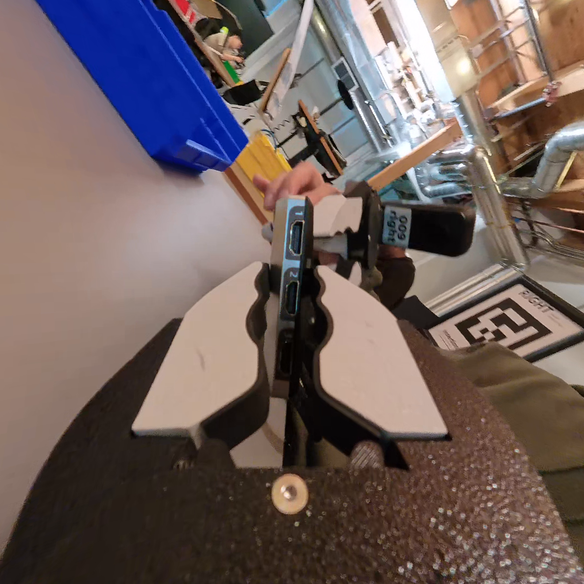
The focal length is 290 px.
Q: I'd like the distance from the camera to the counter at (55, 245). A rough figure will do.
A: Roughly 19cm
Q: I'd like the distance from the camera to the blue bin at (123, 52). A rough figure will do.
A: Roughly 34cm
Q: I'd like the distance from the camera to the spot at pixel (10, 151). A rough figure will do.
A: Roughly 20cm
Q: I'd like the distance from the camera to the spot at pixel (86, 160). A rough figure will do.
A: Roughly 26cm
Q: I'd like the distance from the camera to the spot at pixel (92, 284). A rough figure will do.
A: Roughly 19cm
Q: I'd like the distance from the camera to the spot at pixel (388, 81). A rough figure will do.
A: Roughly 488cm
